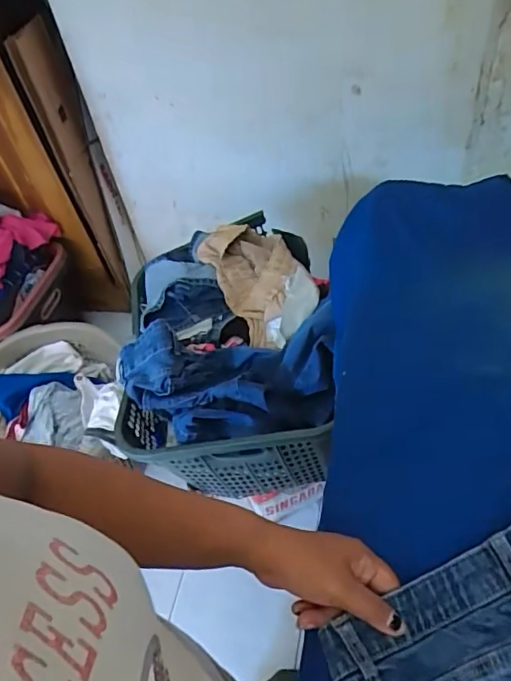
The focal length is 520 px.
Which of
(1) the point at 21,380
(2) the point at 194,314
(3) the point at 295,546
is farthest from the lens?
(1) the point at 21,380

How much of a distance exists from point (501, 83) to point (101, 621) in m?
1.298

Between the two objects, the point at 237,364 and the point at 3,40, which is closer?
the point at 237,364

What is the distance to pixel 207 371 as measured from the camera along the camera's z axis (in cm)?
96.0

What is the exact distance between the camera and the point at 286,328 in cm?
100.5

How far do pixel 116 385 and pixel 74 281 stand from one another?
893mm

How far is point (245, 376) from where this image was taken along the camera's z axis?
0.865 meters

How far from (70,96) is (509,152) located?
4.269 feet

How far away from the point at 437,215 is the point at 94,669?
70.6 cm

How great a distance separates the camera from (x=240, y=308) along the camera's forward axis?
3.539 feet

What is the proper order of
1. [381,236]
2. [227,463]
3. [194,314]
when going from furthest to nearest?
[194,314]
[227,463]
[381,236]

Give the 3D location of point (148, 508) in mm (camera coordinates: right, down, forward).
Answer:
(-84, 133, 413)

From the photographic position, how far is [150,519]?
411mm

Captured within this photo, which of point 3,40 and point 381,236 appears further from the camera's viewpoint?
point 3,40

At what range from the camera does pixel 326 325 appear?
2.847ft

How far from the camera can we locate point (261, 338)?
3.330 feet

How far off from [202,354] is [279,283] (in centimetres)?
21.1

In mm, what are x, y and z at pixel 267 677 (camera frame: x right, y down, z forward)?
(27, 723, 1120)

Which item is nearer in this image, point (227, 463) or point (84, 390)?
point (227, 463)

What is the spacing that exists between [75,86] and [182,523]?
1658 millimetres

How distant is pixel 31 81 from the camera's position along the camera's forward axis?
1522 millimetres

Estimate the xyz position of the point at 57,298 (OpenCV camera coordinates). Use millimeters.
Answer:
(-647, -136, 1703)

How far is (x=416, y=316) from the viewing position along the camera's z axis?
2.315 ft
